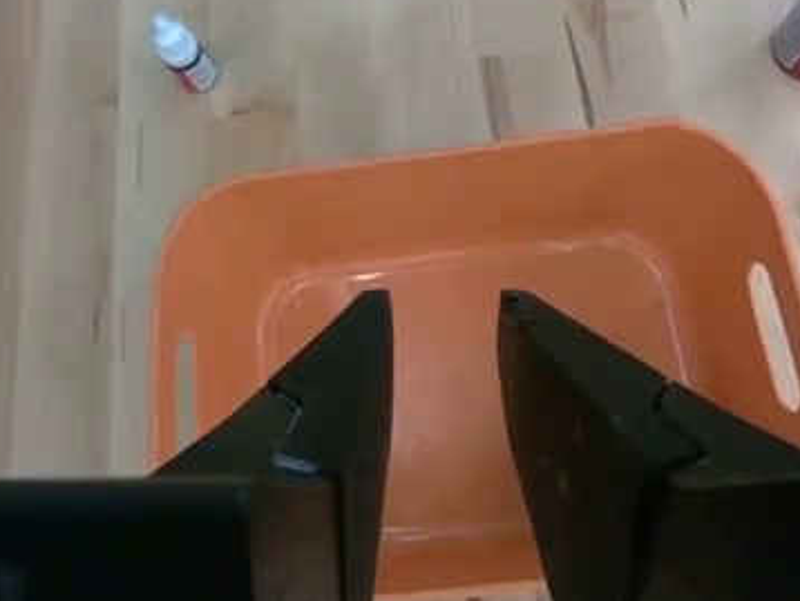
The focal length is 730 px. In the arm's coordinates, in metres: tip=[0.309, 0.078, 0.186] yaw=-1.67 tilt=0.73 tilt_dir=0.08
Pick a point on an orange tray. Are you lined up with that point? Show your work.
Orange tray: pixel (620, 220)
Going straight down, the gripper lands at: (495, 425)
Error right in the image ≈ 0.055 m
Error up in the image ≈ 0.078 m
Image right, in the arm's axes = (cos(yaw), sin(yaw)) = (cos(-1.67), sin(-1.67)) = (-0.099, -0.995)
Image up, in the arm's axes = (-sin(yaw), cos(yaw)) = (0.995, -0.099)
Move = error right × image right + error up × image up = 0.055 × (-0.099, -0.995) + 0.078 × (0.995, -0.099) = (0.072, -0.062) m
Goal = tip + move = (0.309, 0.078) + (0.072, -0.062) = (0.381, 0.016) m
Distance to move = √(0.072² + (-0.062)²) = 0.095 m
Lined up (within 0.02 m)? 0.095 ≥ 0.02, so no
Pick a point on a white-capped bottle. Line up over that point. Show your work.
White-capped bottle: pixel (186, 61)
Going straight down, the gripper lands at: (495, 425)
Error right in the image ≈ -0.130 m
Error up in the image ≈ 0.159 m
Image right, in the arm's axes = (cos(yaw), sin(yaw)) = (cos(-1.67), sin(-1.67)) = (-0.099, -0.995)
Image up, in the arm's axes = (-sin(yaw), cos(yaw)) = (0.995, -0.099)
Move = error right × image right + error up × image up = -0.130 × (-0.099, -0.995) + 0.159 × (0.995, -0.099) = (0.171, 0.114) m
Goal = tip + move = (0.309, 0.078) + (0.171, 0.114) = (0.480, 0.192) m
Distance to move = √(0.171² + 0.114²) = 0.206 m
Already lined up (within 0.02 m)? 0.206 ≥ 0.02, so no
